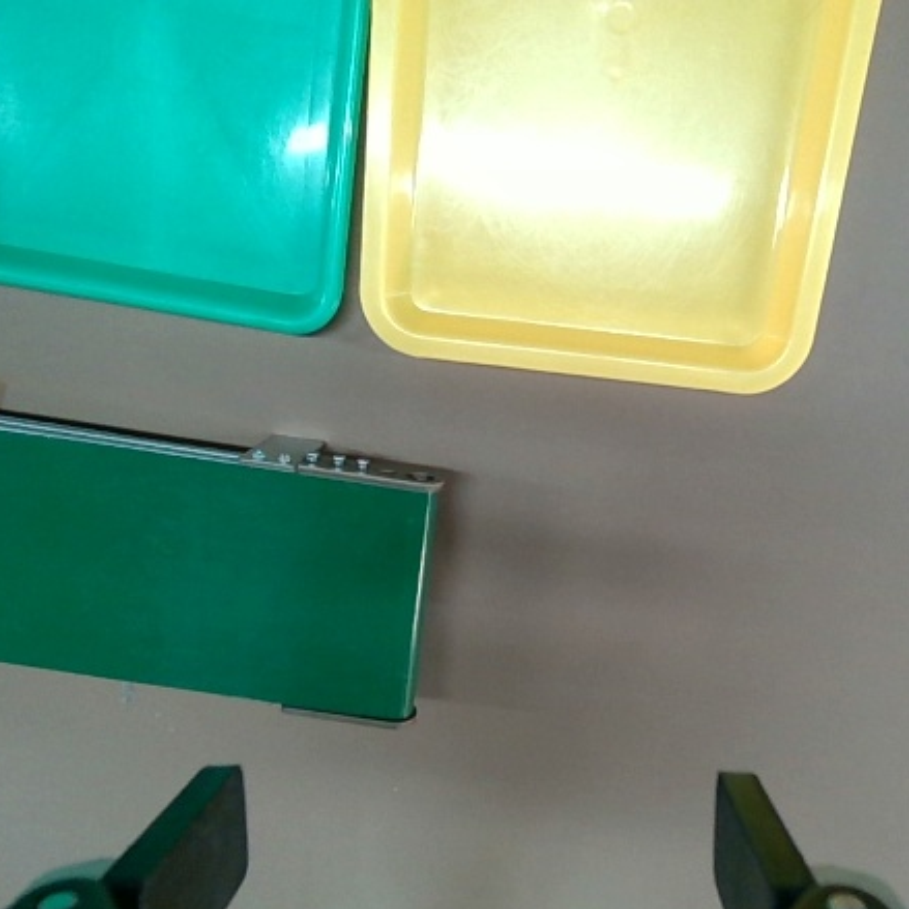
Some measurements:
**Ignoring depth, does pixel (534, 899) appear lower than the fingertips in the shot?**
Yes.

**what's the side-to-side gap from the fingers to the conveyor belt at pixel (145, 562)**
Roughly 219 mm to the left for the conveyor belt at pixel (145, 562).

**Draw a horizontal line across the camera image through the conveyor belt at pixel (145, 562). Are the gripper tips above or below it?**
The gripper tips appear below the conveyor belt at pixel (145, 562) in the camera image.

